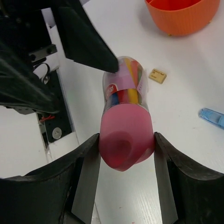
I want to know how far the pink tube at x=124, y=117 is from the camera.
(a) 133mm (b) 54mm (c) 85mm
a
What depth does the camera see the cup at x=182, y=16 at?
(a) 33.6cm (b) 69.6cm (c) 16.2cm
a
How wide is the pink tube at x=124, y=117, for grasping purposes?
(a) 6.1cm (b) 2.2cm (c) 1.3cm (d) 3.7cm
d
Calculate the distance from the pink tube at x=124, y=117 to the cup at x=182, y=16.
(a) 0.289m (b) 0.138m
a
